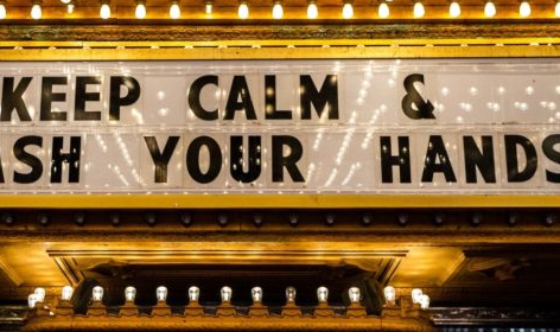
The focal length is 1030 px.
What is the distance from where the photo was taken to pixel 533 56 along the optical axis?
5.52m

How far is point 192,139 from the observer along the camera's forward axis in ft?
17.6

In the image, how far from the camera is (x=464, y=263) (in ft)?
19.3

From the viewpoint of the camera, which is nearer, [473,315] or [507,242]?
[507,242]

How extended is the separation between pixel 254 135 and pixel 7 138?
129 cm

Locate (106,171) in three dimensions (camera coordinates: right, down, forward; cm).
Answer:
(-90, 3, 530)

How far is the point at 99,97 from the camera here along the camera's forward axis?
542 centimetres

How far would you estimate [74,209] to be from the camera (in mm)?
5215

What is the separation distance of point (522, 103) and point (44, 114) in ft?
8.21

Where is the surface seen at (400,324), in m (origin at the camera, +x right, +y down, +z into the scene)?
(0.60, 0.79, 5.35)

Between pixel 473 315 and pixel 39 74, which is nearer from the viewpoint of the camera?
pixel 39 74

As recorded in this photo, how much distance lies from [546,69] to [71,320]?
2.79 m

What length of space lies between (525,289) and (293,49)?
2239mm

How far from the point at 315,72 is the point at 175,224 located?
3.60ft

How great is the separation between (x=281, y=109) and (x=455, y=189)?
971 mm

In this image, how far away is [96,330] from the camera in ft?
17.3

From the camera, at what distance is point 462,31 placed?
657 cm

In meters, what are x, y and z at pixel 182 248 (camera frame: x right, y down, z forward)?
(-0.53, 0.44, 5.55)

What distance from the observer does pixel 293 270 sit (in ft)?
20.4

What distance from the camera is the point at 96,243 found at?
5.44 m

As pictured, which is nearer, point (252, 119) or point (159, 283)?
point (252, 119)
